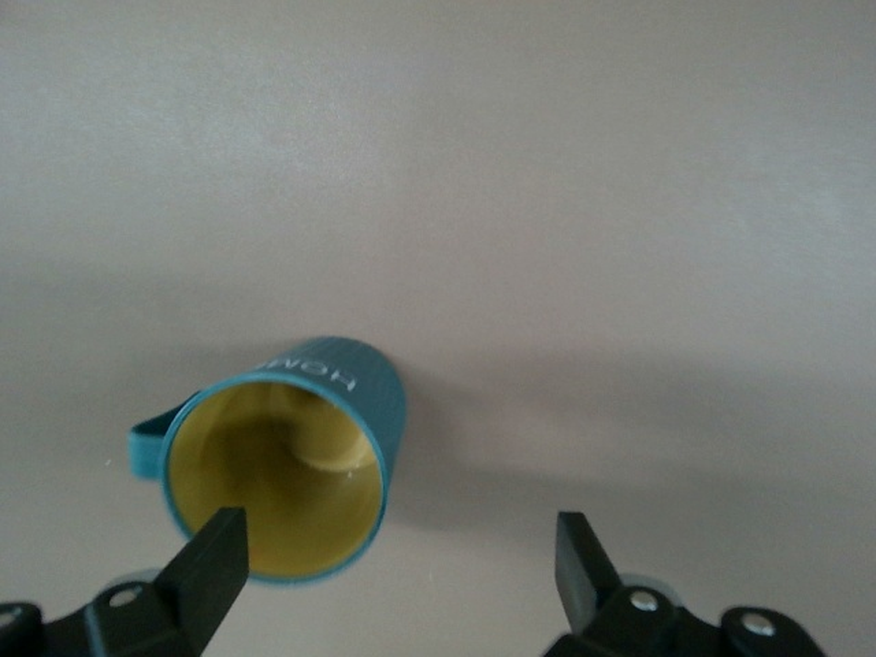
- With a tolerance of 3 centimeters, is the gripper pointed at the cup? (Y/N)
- N
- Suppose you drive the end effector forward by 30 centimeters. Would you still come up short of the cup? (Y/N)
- N
